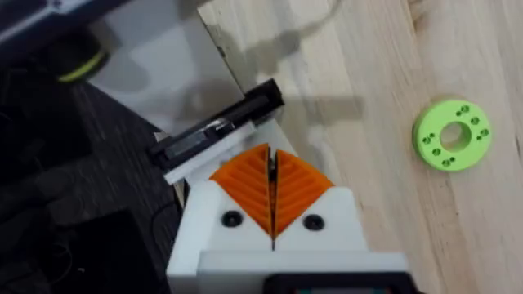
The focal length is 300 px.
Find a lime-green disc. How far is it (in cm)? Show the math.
Location: (451, 156)
Endpoints: (420, 156), (484, 114)
Span in the image = sqrt((484 - 420)**2 + (156 - 114)**2) = 77 px
Actual span ~ 8.9 cm
Depth = focal length * actual span / span in the image = 300 * 8.9 / 77 = 34.7 cm
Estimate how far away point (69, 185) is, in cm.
136.3
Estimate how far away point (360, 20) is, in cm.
36.7
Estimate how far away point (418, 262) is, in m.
0.411
